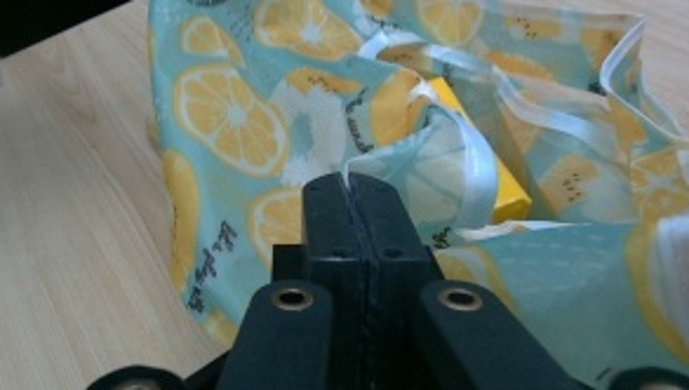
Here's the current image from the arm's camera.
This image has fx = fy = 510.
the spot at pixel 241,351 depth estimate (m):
0.06
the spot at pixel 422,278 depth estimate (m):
0.08
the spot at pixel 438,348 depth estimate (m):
0.07
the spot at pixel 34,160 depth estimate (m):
0.34
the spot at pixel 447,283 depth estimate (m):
0.08
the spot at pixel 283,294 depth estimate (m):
0.07
